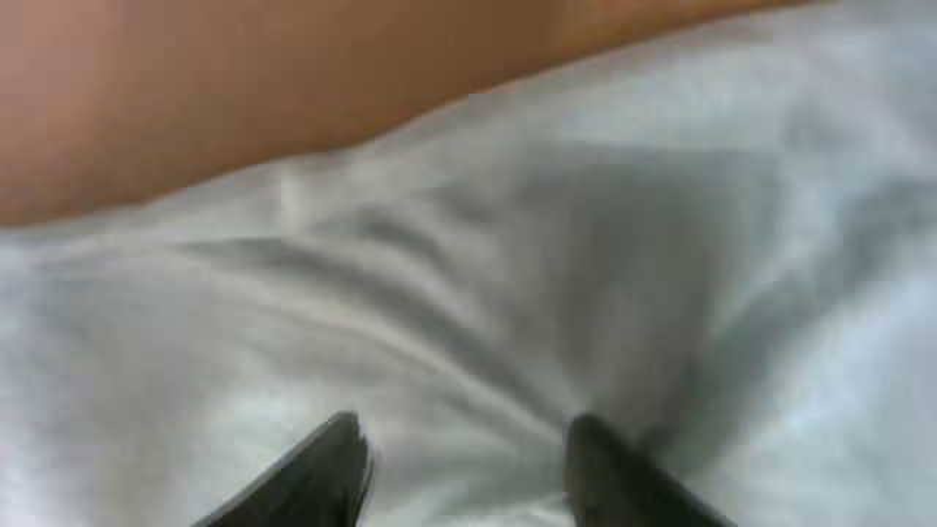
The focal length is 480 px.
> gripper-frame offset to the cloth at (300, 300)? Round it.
Left 5 cm, then up 0 cm, then forward 5 cm
